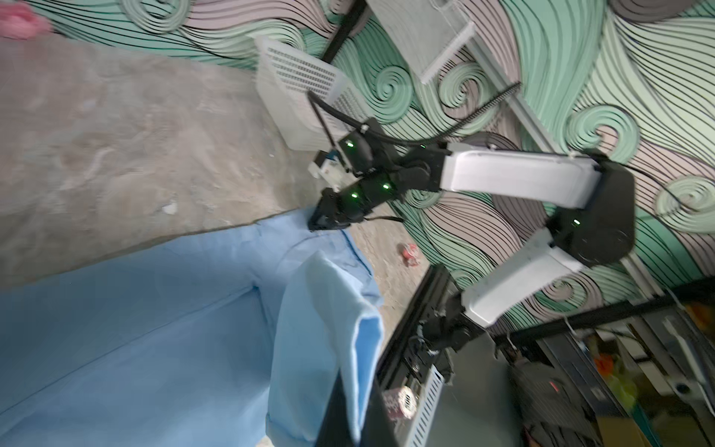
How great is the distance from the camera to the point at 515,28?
59.5 cm

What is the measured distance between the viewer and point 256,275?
37.7 cm

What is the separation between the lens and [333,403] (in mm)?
71

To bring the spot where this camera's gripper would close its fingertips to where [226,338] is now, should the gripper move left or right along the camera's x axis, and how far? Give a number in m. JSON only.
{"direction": "left", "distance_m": 0.161}

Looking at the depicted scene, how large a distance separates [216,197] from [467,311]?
0.49m

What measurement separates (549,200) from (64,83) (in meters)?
0.69

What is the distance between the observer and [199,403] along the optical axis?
279mm

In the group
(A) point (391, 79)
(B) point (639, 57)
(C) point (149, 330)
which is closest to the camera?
(C) point (149, 330)

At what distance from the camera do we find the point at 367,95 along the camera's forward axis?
81.4cm

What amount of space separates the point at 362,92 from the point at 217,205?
609 millimetres

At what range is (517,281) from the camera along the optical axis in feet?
1.32

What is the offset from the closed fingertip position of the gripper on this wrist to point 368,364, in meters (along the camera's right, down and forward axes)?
(0.006, -0.010, -0.013)

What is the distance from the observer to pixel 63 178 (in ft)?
1.00

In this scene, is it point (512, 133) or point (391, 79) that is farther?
point (391, 79)

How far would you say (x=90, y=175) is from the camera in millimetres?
325

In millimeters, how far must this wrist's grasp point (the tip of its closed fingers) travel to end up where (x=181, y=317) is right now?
287

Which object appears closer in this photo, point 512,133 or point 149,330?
point 149,330

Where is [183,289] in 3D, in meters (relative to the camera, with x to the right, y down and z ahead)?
(-0.208, 0.070, 0.308)

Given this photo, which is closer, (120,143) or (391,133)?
(120,143)

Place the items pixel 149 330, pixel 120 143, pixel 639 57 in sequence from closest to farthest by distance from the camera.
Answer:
pixel 149 330 < pixel 120 143 < pixel 639 57

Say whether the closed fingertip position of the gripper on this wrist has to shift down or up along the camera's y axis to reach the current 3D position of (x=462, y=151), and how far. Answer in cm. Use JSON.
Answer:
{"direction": "up", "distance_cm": 15.3}

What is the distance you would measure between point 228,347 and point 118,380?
0.10m

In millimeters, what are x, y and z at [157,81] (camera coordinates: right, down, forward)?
(-362, -257, 463)

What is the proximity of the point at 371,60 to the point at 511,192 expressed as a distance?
2.086 ft

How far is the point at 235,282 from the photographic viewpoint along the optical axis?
0.35 metres

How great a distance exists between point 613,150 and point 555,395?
59.8cm

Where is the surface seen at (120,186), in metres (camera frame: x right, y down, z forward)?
(-0.317, -0.055, 0.342)
